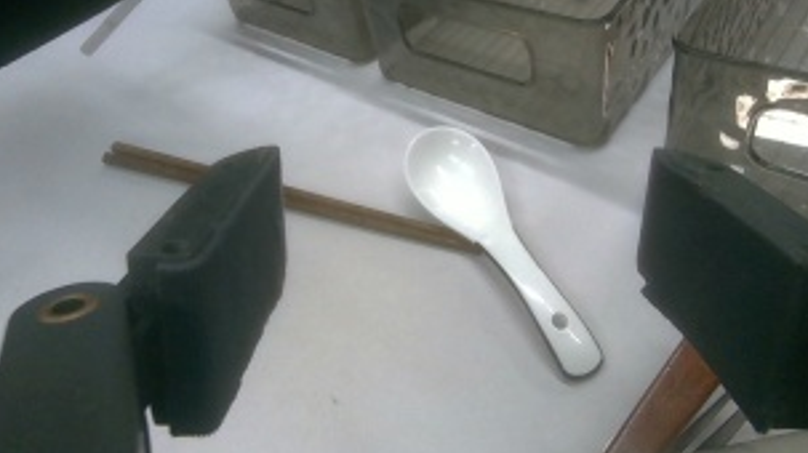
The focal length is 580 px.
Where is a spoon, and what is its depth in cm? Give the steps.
Pixel: (446, 169)
Opposite edges: (419, 135), (599, 349)
Size in pixels = √((599 - 419)² + (349 - 135)²) = 280 px
Actual size ≈ 12.8 cm
Depth = focal length · actual size / size in pixels = 580 · 12.8 / 280 = 26.5 cm
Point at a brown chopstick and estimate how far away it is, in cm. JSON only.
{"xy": [126, 155], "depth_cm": 35.9}
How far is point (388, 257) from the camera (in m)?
0.27
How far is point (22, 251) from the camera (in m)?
0.32
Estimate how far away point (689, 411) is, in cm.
17.1
